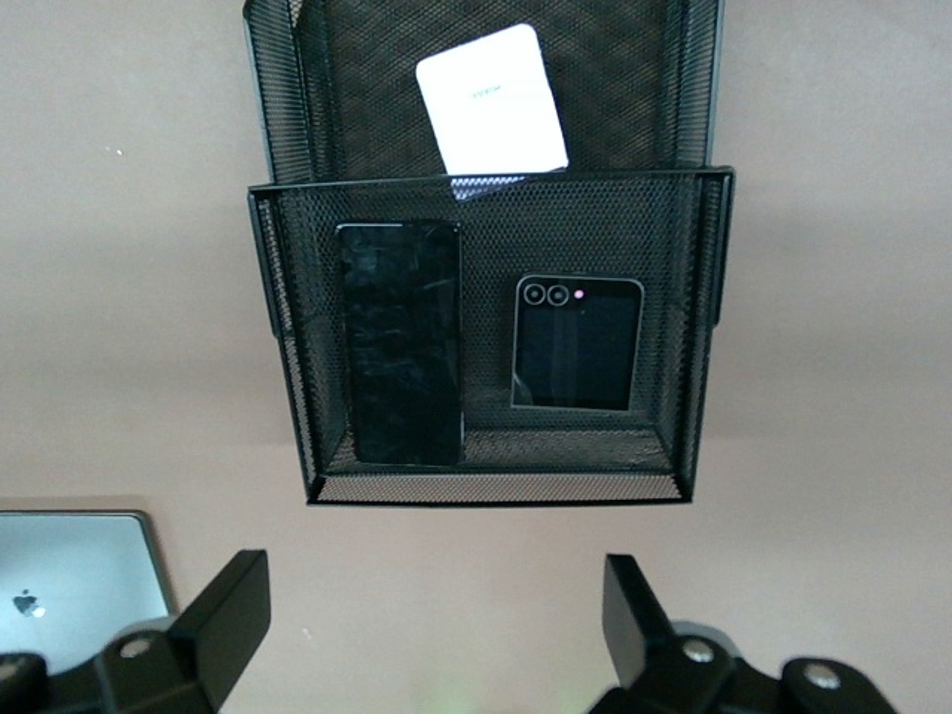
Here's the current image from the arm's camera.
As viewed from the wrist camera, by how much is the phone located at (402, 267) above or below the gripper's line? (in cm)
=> 9.3 centimeters up in the wrist view.
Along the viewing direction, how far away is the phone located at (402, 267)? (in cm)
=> Somewhere near 32.9 centimeters.
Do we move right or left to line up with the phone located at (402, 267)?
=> Easy: left.
